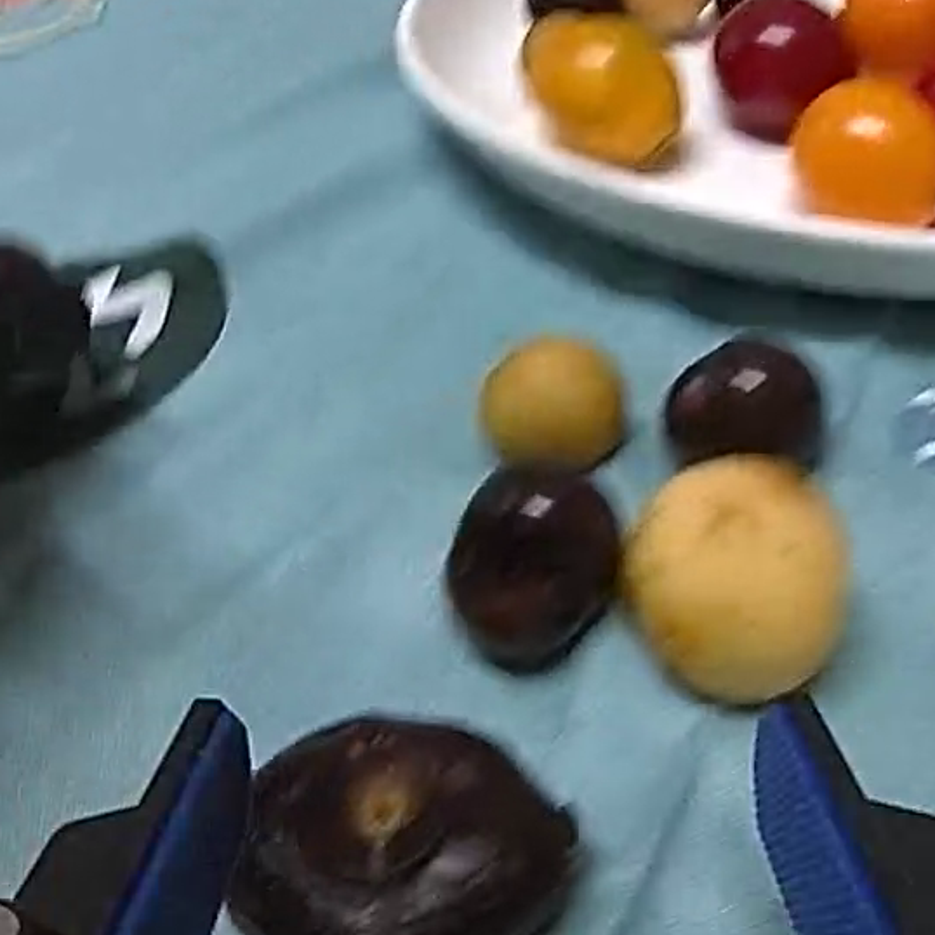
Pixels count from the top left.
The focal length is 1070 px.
### Do you think the large dark wrinkled fruit seen at 402,854 or the yellow fruit seen at 741,557 is closer to the camera?
The large dark wrinkled fruit

### Wider than 6 cm? I mean the yellow fruit seen at 741,557. Return a boolean.
False

